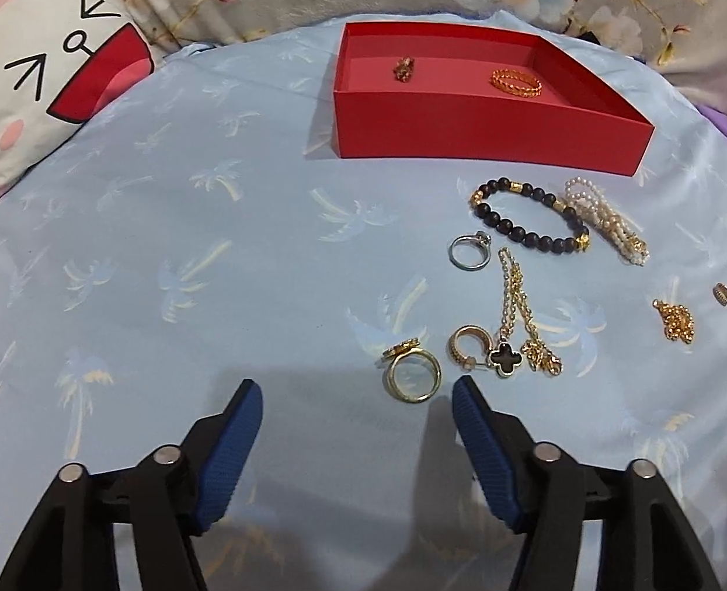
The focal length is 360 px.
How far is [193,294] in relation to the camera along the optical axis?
0.162 metres

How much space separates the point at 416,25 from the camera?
32.7cm

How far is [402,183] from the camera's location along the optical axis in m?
0.208

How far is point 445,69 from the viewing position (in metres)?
0.332

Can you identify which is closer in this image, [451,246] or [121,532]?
[121,532]

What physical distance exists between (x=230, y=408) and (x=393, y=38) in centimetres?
41.8

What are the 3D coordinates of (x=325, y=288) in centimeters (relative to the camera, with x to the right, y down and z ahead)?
(-1.7, -0.3, 16.1)

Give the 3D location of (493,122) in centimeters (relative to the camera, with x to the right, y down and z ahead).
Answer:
(8.3, -10.9, 19.9)

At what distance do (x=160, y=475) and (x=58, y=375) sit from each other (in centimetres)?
12.9

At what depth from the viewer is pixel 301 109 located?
27.9 cm

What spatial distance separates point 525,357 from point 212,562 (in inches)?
5.68

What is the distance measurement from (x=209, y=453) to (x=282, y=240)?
124 millimetres

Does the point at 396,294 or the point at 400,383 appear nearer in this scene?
the point at 400,383

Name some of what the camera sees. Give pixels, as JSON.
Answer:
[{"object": "black bead bracelet", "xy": [515, 231]}, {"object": "clover pendant chain", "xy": [505, 356]}, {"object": "hoop earring", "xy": [464, 344]}, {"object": "cat-face pillow", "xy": [32, 83]}, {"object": "silver ring", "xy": [480, 239]}, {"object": "gold ring", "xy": [404, 350]}]

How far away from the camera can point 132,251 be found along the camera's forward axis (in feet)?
0.597

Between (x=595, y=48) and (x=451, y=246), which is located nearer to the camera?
(x=451, y=246)

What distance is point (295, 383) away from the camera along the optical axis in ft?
0.440

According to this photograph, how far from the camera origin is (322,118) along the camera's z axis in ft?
0.874
